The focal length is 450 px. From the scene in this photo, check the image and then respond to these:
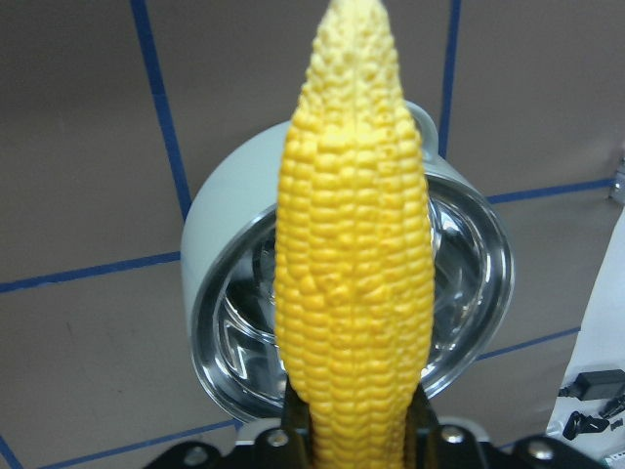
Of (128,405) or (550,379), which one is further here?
(550,379)

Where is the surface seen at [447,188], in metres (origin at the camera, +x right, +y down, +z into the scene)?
(0.082, -0.029, 0.283)

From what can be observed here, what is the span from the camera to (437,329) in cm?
40.6

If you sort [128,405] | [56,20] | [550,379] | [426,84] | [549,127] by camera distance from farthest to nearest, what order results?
1. [550,379]
2. [128,405]
3. [549,127]
4. [426,84]
5. [56,20]

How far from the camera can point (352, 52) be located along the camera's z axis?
0.343ft

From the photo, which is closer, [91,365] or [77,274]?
[77,274]

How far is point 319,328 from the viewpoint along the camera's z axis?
124 millimetres

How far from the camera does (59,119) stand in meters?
0.322

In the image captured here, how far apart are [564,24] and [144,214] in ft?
1.250

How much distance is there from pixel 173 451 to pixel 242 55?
0.944 ft

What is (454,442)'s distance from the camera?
109mm

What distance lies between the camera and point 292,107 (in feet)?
1.168

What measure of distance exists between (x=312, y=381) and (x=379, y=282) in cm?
3.6

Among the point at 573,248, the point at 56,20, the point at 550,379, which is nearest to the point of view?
the point at 56,20

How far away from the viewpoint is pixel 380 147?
10.9cm

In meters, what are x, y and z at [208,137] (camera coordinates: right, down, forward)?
(-0.084, -0.075, 0.352)

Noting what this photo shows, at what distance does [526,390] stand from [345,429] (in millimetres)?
586

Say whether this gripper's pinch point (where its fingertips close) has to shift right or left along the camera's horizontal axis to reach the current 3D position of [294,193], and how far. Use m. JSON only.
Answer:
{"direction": "left", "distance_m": 0.018}

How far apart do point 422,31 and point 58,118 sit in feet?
0.911

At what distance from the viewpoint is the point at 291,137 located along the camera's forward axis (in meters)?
0.117

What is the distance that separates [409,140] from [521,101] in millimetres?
341

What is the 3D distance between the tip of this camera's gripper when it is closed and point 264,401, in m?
0.202

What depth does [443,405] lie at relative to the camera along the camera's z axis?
1.948 ft

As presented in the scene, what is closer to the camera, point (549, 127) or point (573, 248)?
point (549, 127)

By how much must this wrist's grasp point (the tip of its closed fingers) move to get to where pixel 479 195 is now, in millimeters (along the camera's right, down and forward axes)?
(93, -83, 131)

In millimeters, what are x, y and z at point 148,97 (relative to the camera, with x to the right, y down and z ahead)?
(-122, -99, 328)

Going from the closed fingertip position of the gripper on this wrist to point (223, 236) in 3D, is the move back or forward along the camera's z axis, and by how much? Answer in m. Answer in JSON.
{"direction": "forward", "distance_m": 0.146}
